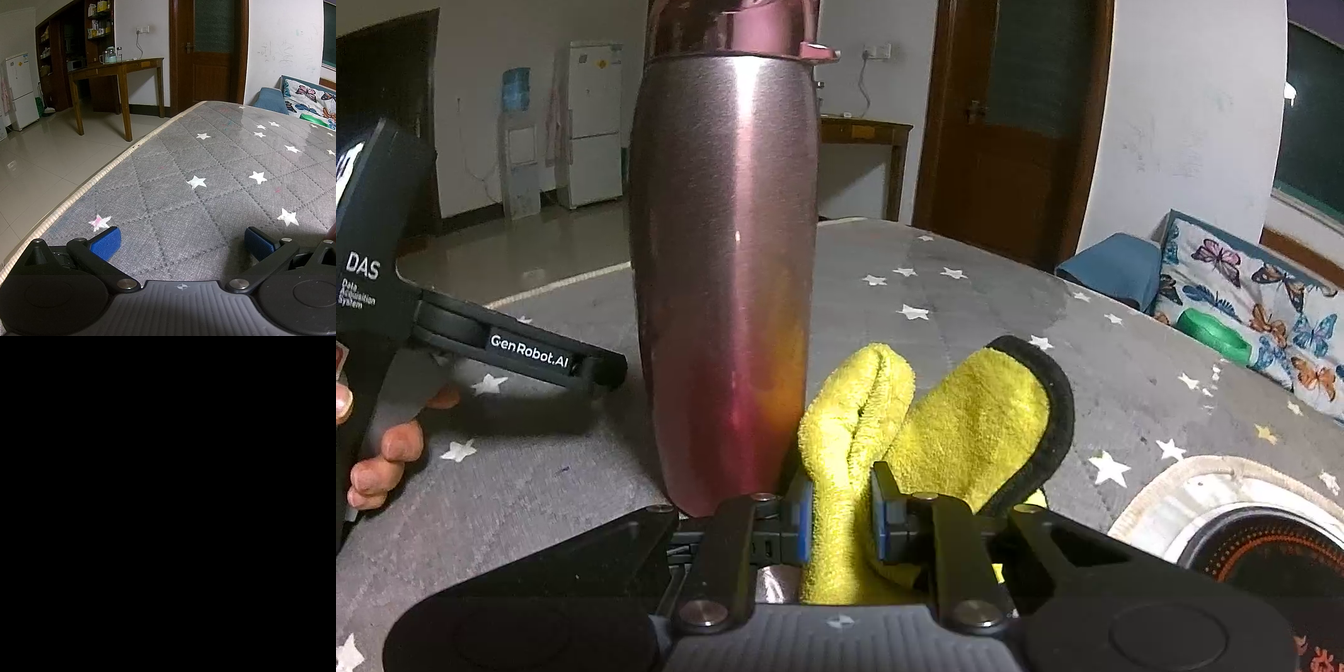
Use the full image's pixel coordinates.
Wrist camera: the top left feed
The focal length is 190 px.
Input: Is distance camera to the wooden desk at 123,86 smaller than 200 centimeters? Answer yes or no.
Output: Yes
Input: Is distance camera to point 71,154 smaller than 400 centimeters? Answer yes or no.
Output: Yes
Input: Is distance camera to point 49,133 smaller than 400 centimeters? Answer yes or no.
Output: Yes
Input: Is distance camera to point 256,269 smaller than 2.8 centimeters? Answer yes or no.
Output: No
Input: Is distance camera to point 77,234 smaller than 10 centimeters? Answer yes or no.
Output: No
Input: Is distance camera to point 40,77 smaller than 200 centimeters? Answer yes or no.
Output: No
